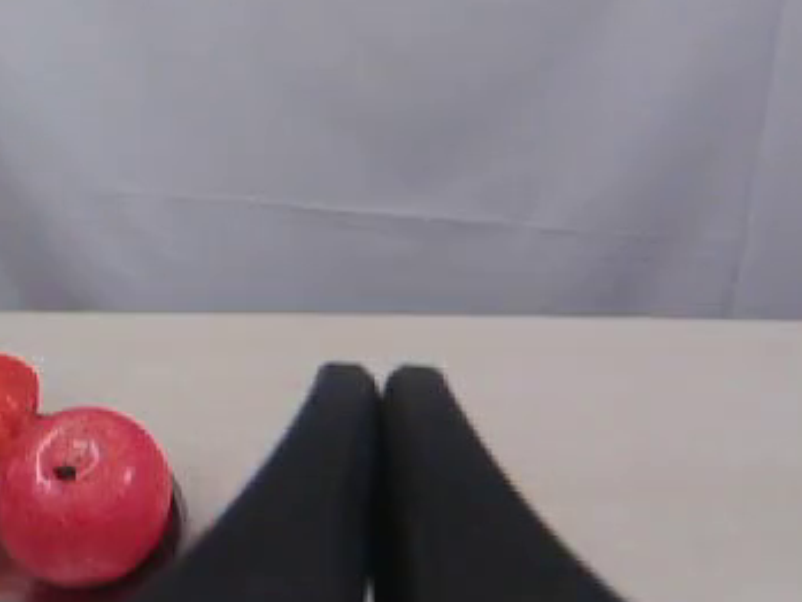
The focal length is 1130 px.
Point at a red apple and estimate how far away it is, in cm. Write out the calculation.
Pixel: (83, 479)
Endpoints: (20, 434), (143, 558)
Apparent size = √((143 - 20)² + (558 - 434)²) = 175 px
True size ≈ 8.1 cm
Distance from the camera = focal length × true size / apparent size = 1130 × 8.1 / 175 = 52.3 cm
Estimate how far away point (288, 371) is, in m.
0.703
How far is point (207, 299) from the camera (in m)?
1.219
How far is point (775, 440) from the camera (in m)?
0.599
